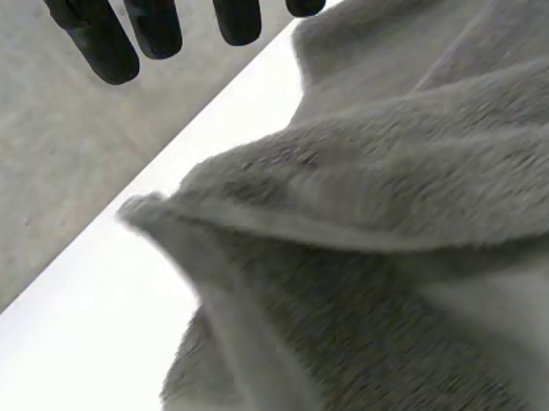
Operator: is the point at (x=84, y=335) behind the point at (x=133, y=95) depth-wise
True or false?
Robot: false
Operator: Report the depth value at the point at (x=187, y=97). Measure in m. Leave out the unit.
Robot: 0.693
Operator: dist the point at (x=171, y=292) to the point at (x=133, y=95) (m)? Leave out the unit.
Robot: 0.348
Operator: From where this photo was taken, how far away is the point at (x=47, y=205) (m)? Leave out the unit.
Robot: 0.617
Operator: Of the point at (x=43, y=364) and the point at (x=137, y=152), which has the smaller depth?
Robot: point at (x=43, y=364)
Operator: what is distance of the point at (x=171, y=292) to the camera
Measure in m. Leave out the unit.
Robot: 0.389
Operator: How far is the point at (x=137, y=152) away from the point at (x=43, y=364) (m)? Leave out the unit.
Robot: 0.306
